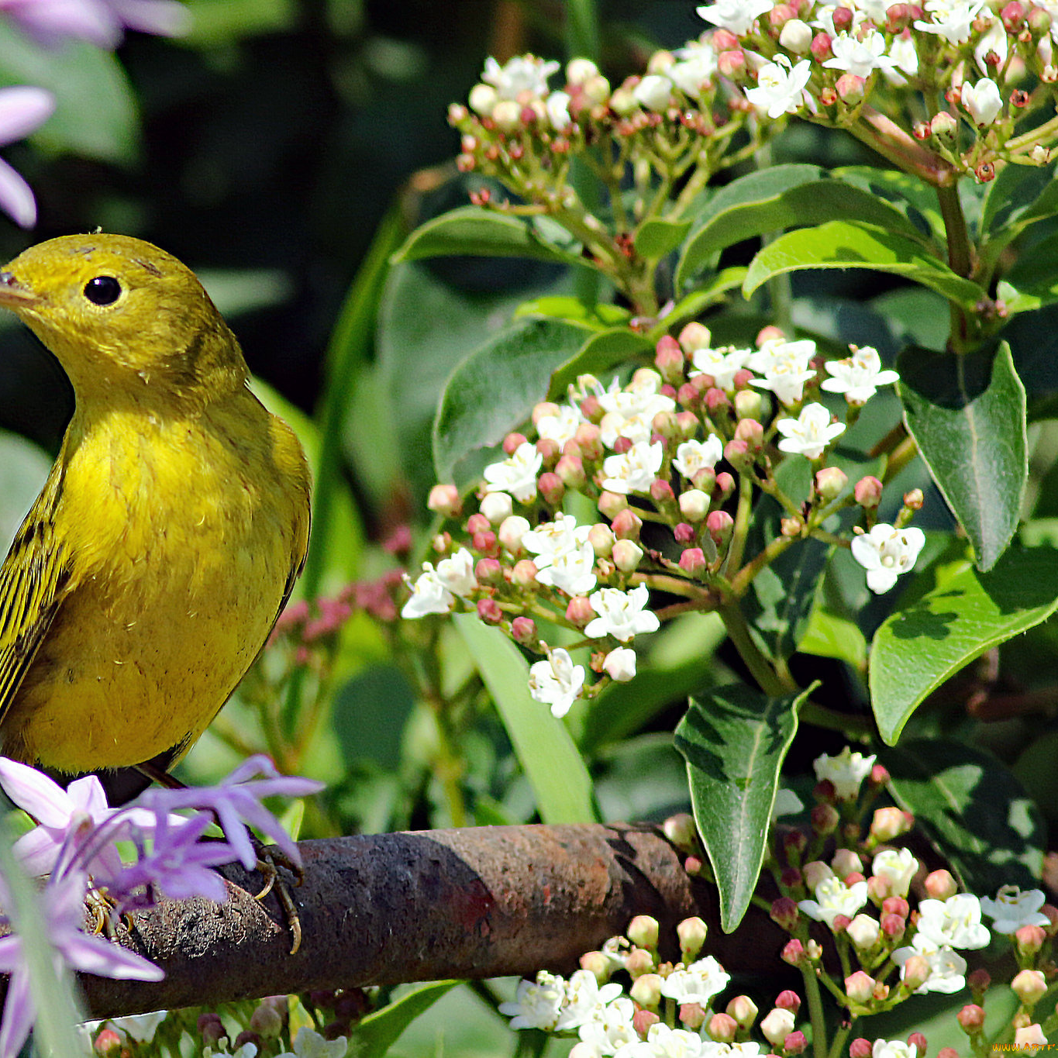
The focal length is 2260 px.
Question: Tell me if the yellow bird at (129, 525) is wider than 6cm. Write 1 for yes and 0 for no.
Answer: 0

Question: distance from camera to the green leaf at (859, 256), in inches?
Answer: 10.7in

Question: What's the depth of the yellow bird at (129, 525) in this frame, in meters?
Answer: 0.303m

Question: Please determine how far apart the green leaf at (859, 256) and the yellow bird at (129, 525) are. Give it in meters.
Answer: 0.101m

